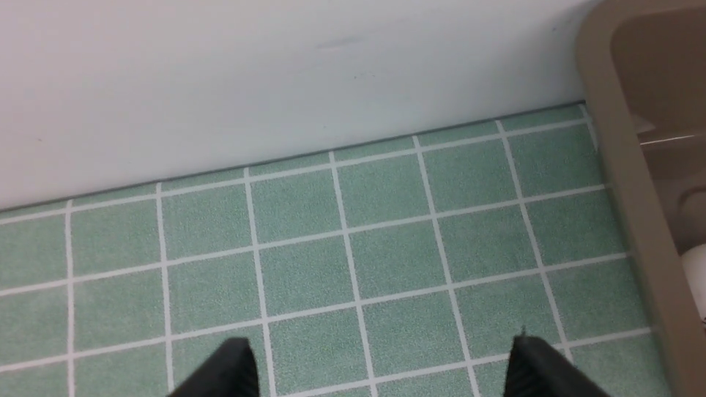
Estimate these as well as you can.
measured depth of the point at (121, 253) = 35.6 cm
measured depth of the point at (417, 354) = 32.4 cm
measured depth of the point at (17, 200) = 36.8 cm
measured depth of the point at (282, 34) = 28.4 cm
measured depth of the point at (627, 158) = 26.6 cm
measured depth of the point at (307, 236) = 35.4 cm
